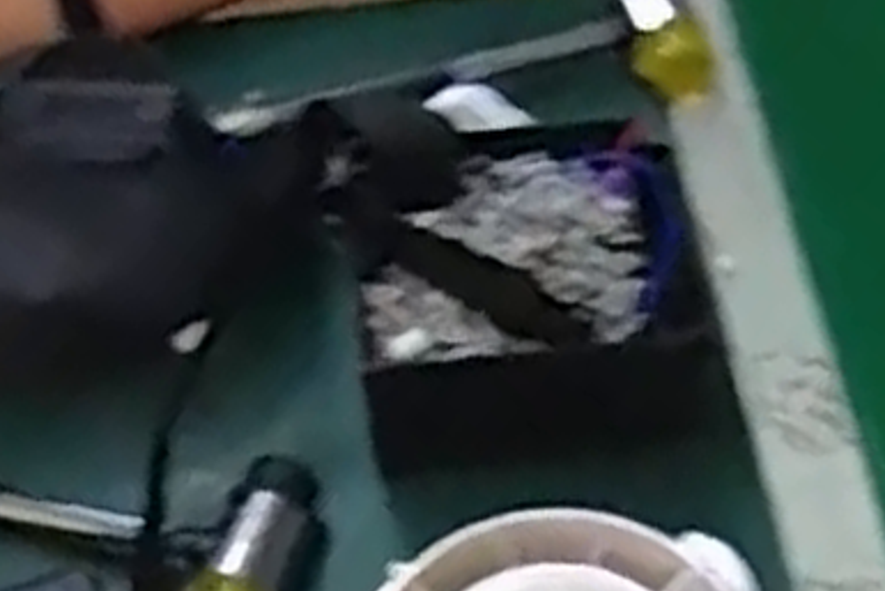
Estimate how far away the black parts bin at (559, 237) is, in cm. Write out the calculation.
Opposite edges: (359, 323), (716, 323)
Actual size ≈ 14.4 cm
Size in the image = 716 - 359 = 357 px
Focal length ≈ 1720 px
Distance from the camera = focal length × actual size / size in the image = 1720 × 14.4 / 357 = 69.4 cm
